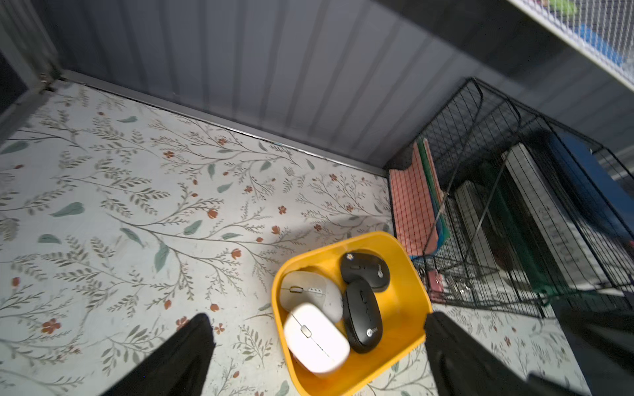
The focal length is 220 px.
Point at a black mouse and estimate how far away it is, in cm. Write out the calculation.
Pixel: (362, 314)
Edges: (343, 320), (379, 312)
Apparent size = sqrt((379 - 343)^2 + (320 - 312)^2) = 37 px
Physical size: about 5.7 cm
Distance = focal length * physical size / apparent size = 220 * 5.7 / 37 = 33.9 cm
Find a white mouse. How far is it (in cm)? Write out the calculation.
Pixel: (318, 345)
Edges: (289, 313), (338, 367)
Apparent size = sqrt((338 - 289)^2 + (367 - 313)^2) = 73 px
Physical size: about 9.2 cm
Distance = focal length * physical size / apparent size = 220 * 9.2 / 73 = 27.7 cm
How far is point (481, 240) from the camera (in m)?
0.51
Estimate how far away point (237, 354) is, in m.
0.29
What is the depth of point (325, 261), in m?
0.39
